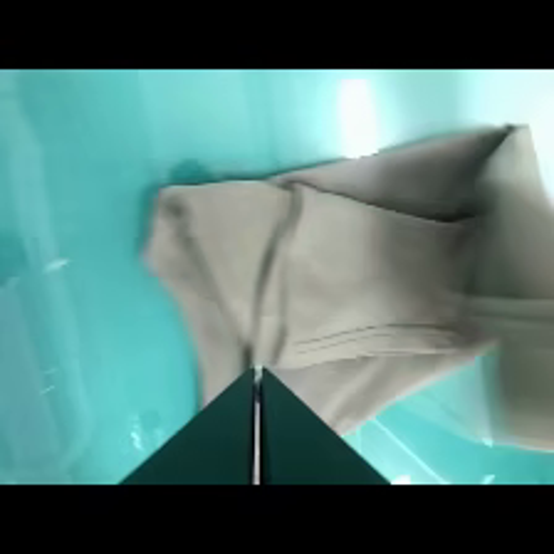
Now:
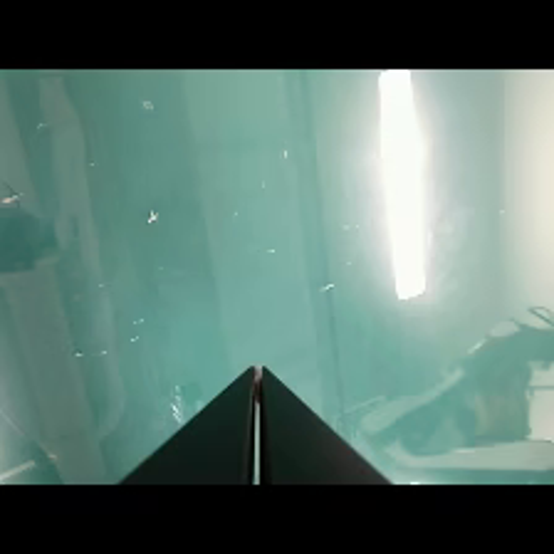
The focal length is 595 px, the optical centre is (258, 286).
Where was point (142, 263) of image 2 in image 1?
[40, 312]
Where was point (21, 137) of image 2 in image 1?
out of view
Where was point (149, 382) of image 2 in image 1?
[56, 436]
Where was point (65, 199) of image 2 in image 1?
out of view
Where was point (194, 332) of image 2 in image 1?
[103, 381]
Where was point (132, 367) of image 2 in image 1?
[35, 422]
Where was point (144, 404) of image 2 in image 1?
[52, 460]
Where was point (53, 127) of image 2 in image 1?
out of view
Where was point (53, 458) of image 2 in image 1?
out of view
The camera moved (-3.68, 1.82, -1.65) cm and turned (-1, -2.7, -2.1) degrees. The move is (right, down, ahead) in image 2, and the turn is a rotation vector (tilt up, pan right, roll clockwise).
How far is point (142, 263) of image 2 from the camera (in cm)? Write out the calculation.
In image 1: (40, 312)
Lens distortion: small
With the camera's turn undone = (40, 312) rotated by (1, 2.7, 2.1) degrees = (71, 294)
Parallax in x = 71 - 142 = -71 px
Pixels from centre = 71 - 258 = -187 px
Depth = (focal length · move right - pixels from centre · move ahead) / parallax = (595 · (-3.68) - (-187) · (-1.65)) / (-71) = (-2189.6 - 308.55) / (-71) = -2498.15 / (-71) = 35.2 cm
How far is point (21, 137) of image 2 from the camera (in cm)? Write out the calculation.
In image 1: out of view, so can't triangulate
Estimated depth ≈ 30.9 cm
